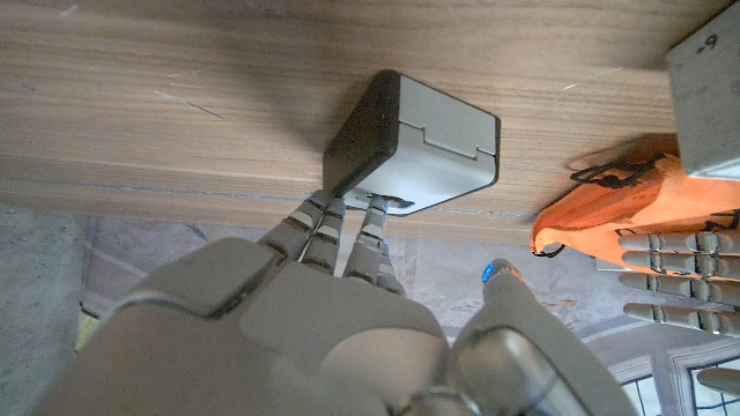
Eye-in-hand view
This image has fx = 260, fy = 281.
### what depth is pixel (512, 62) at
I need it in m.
Pixel (512, 62) sits about 0.126m away.

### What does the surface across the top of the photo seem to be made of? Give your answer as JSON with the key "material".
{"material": "wood"}

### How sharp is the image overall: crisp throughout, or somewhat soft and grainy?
Somewhat soft and grainy

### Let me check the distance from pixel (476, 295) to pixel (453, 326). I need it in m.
Estimated: 0.089m.

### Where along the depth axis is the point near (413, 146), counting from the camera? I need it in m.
The depth is 0.117m.

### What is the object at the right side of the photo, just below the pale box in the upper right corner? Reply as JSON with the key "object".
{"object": "orange drawstring bag"}

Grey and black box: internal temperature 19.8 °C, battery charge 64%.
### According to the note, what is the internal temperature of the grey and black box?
19.8 °C

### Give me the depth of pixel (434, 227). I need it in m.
0.495m.

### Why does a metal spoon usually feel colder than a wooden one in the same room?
Metal conducts heat away from your hand faster than wood does.

